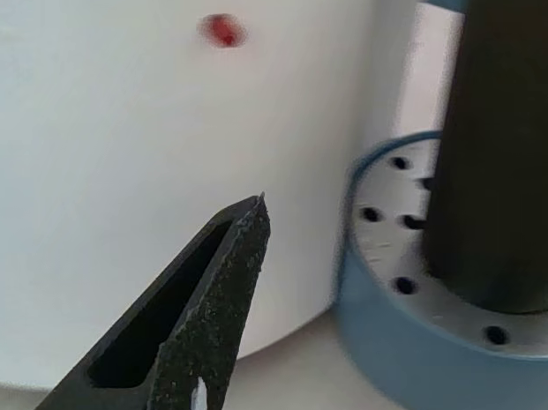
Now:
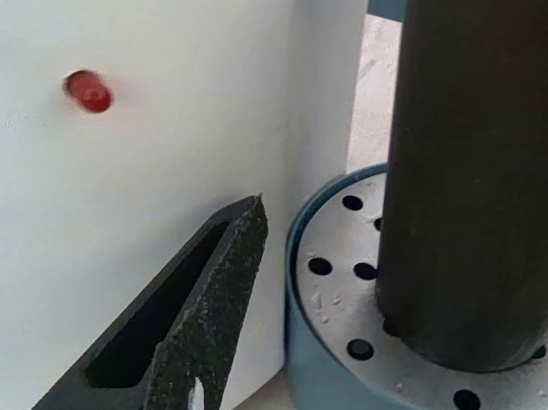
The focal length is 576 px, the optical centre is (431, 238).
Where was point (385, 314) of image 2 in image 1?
[427, 259]
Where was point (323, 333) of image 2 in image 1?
[373, 270]
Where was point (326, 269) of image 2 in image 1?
[377, 217]
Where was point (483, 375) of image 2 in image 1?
[511, 315]
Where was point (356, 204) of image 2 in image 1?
[404, 164]
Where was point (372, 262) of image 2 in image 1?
[418, 215]
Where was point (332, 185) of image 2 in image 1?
[382, 145]
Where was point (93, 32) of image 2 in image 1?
out of view
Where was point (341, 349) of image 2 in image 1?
[389, 284]
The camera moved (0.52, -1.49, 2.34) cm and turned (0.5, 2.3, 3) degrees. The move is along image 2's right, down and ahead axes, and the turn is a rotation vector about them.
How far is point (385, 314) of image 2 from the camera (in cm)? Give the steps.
In image 1: (427, 259)
Lens distortion: small
Without the rotation = (427, 259) rotated by (-0.5, -2.3, -3) degrees = (405, 265)
Disparity in y = 265 - 314 = -49 px
Pixels from centre = 265 - 238 = 27 px
Depth = (focal length * move down - pixels from centre * move ahead) / disparity = (576 * (-1.49) - 27 * 2.34) / (-49) = (-858.24 - 63.18) / (-49) = -921.42 / (-49) = 18.8 cm
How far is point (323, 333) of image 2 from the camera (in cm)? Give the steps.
In image 1: (373, 270)
Lens distortion: small
Without the rotation = (373, 270) rotated by (-0.5, -2.3, -3) degrees = (351, 279)
Disparity in y = 279 - 333 = -54 px
Pixels from centre = 279 - 238 = 41 px
Depth = (focal length * move down - pixels from centre * move ahead) / disparity = (576 * (-1.49) - 41 * 2.34) / (-54) = (-858.24 - 95.94) / (-54) = -954.18 / (-54) = 17.7 cm
